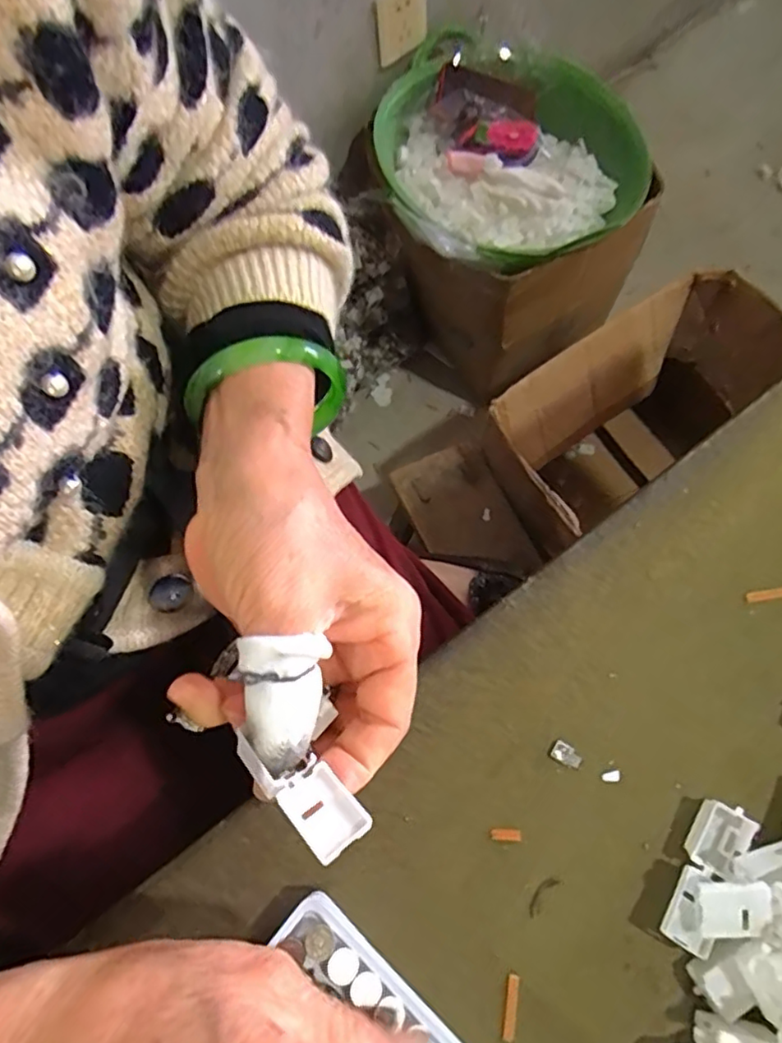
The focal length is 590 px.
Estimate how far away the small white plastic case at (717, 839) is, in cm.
24.1
